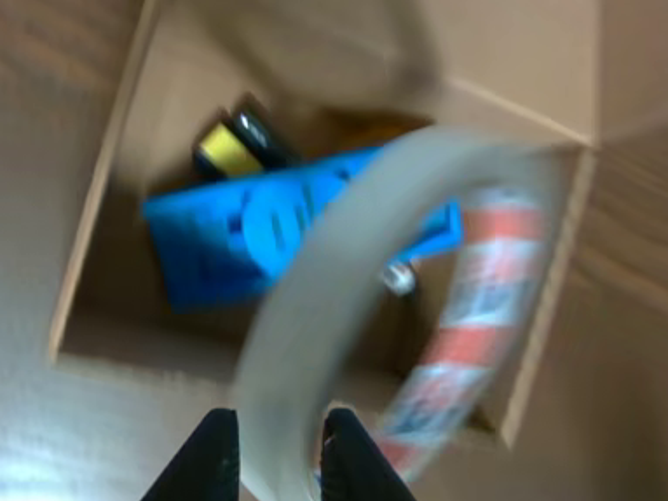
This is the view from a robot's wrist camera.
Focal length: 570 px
Prompt: How much farther forward along the gripper's pointing direction is the blue whiteboard duster located at column 227, row 227 than the fingertips?
Response: Around 16.0 cm

Prompt: how far left or right do the fingers have to go to be in line with the blue whiteboard duster located at column 227, row 227
Response: 2.1 cm left

